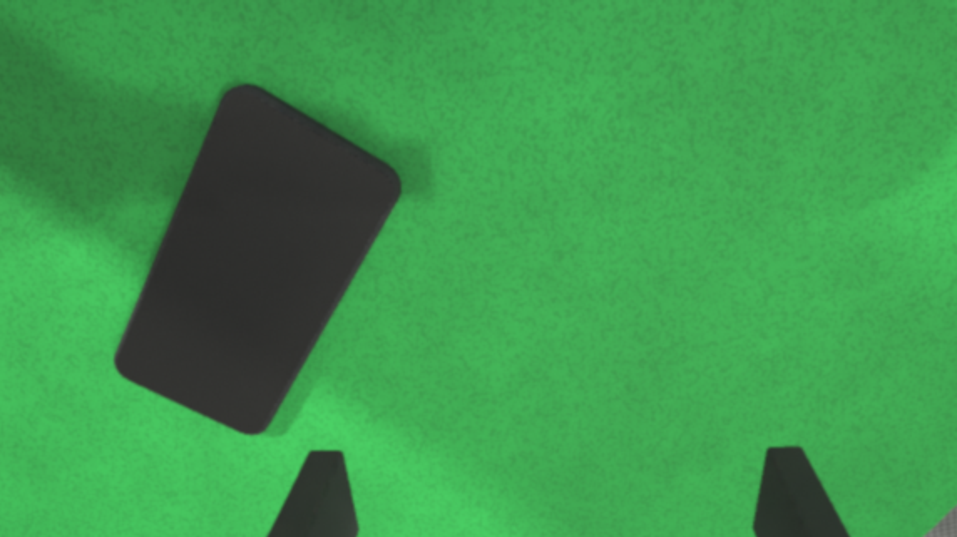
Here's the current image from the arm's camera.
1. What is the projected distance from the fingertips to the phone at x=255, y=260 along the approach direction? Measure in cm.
14.1
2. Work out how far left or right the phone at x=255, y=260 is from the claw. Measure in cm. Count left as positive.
11.3
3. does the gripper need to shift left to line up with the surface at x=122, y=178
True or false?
True.
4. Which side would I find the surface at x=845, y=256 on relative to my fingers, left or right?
right
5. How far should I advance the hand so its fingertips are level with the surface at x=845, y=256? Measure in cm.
15.2
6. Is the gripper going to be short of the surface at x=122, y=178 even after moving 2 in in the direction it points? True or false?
True.
